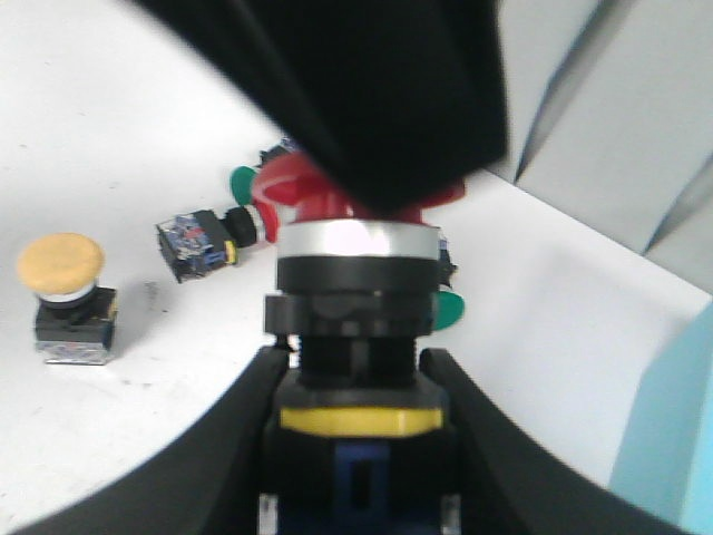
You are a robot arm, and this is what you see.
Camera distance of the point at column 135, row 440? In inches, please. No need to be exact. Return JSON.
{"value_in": 12}

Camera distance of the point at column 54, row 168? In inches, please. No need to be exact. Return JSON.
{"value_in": 16}

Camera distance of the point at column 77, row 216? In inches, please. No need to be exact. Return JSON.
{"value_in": 15}

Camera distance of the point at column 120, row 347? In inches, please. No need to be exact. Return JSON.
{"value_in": 13}

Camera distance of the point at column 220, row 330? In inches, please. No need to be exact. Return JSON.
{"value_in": 14}

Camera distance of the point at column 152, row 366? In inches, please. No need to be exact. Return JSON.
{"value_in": 13}

